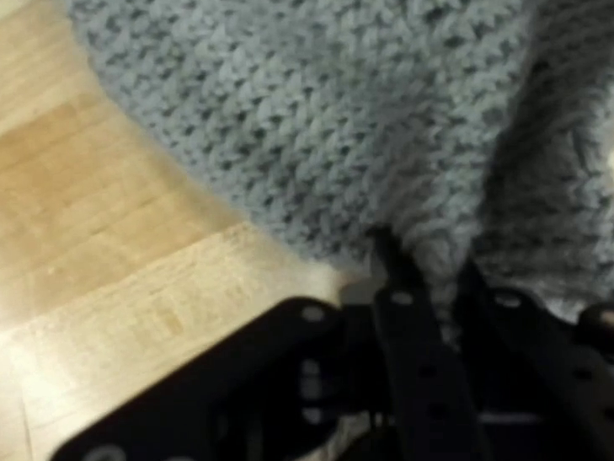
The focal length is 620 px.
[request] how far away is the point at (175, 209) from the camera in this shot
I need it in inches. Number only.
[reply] 7.1
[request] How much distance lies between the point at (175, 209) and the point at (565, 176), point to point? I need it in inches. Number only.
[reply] 4.1
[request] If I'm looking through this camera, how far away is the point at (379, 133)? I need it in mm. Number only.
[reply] 154
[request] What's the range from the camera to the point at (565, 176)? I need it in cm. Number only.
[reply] 14.6
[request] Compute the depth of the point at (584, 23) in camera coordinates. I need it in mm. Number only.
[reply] 144
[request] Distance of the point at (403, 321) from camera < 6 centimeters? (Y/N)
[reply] N
